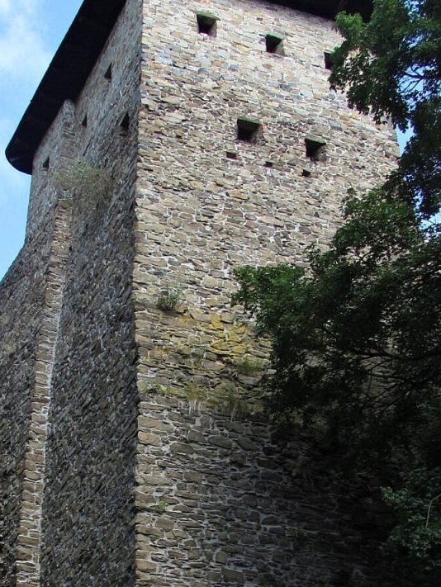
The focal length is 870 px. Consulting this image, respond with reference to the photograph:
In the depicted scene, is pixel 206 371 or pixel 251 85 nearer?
pixel 206 371

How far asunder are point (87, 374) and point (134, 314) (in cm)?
146

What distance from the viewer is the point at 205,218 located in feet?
40.3

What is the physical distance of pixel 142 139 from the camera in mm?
12923

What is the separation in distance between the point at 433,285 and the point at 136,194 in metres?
4.45

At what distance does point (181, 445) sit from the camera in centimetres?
956

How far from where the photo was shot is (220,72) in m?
14.8

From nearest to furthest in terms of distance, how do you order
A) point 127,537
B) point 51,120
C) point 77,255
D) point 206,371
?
1. point 127,537
2. point 206,371
3. point 77,255
4. point 51,120

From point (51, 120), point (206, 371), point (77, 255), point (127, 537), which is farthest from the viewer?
point (51, 120)

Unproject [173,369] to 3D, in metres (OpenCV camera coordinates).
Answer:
(-0.56, 0.90, 10.22)

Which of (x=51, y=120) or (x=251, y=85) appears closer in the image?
(x=251, y=85)

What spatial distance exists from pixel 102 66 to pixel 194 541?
1041cm

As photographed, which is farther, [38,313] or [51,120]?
[51,120]

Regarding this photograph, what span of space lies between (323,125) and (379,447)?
6959 mm

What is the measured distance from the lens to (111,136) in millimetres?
14329

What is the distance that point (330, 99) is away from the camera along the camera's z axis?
51.1 ft

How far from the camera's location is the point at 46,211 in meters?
16.3

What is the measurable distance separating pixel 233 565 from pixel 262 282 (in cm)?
342

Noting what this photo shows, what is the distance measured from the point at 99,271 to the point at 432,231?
4858 mm

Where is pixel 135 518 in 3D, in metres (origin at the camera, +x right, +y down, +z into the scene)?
(-0.87, 2.32, 8.75)

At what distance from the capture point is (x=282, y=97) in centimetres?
1508

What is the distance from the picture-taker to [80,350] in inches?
481

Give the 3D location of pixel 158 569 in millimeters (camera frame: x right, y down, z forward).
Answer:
(-617, 2774, 8469)
